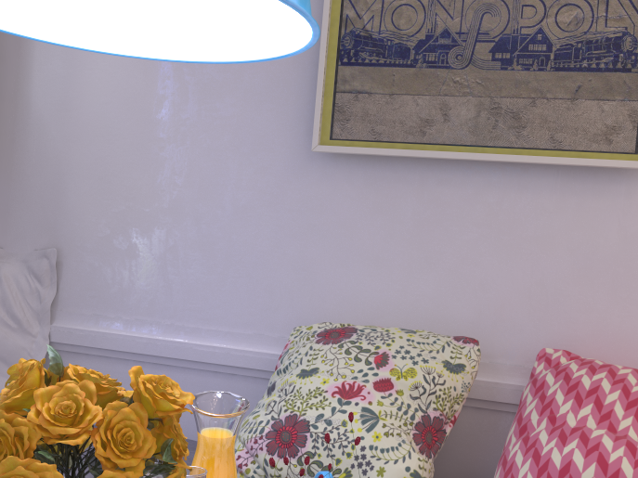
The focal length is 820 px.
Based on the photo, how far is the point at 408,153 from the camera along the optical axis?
2.36 meters

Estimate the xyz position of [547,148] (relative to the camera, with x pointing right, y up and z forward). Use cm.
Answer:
(62, 25, 223)

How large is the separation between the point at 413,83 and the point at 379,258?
0.52m

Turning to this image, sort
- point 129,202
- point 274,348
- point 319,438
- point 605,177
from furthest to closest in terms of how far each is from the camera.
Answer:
point 129,202, point 274,348, point 605,177, point 319,438

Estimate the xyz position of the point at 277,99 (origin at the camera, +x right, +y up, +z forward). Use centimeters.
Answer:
(-13, 43, 258)

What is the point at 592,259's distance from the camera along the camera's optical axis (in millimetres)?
2234

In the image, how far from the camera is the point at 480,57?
2.30m

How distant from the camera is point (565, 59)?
2.22 meters

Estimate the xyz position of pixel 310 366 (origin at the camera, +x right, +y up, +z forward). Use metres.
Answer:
(-0.02, -0.33, 2.16)

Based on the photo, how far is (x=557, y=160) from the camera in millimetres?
2213

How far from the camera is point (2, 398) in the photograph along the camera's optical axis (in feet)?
2.99

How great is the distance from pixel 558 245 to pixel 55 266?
1.64 metres

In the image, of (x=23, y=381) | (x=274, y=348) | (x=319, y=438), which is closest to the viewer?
(x=23, y=381)

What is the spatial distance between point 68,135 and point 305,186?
87 cm

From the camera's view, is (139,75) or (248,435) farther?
(139,75)

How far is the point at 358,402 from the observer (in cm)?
202

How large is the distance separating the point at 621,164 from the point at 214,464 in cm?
149

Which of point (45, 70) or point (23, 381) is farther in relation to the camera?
point (45, 70)

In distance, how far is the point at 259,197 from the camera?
102 inches

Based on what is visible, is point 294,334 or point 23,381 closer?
point 23,381

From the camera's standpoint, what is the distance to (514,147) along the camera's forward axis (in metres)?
2.26

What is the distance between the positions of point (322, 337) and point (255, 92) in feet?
2.72

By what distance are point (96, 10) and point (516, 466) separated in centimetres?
132
